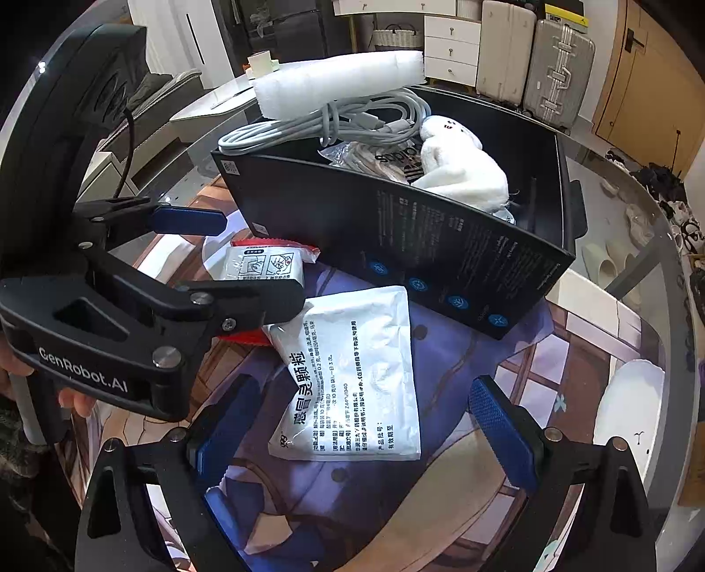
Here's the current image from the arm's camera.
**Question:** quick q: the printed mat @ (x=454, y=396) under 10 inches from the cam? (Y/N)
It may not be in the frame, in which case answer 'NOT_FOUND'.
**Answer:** Y

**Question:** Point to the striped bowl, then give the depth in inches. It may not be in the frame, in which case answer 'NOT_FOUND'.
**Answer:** NOT_FOUND

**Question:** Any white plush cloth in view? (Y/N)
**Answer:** Y

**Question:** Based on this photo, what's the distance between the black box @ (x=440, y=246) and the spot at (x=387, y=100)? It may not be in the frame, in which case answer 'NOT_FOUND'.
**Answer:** 3.9 inches

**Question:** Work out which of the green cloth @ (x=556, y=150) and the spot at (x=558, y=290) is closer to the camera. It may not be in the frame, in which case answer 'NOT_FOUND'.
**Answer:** NOT_FOUND

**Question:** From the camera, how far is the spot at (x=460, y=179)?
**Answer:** 3.6 inches

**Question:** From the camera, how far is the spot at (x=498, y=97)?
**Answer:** 43.9 inches

